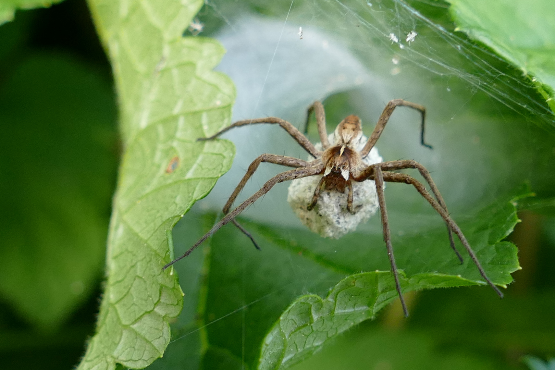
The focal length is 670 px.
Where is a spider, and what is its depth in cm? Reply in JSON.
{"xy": [343, 176], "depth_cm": 6.6}
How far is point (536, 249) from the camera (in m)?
0.079
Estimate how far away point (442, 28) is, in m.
0.065
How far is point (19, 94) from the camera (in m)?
0.084
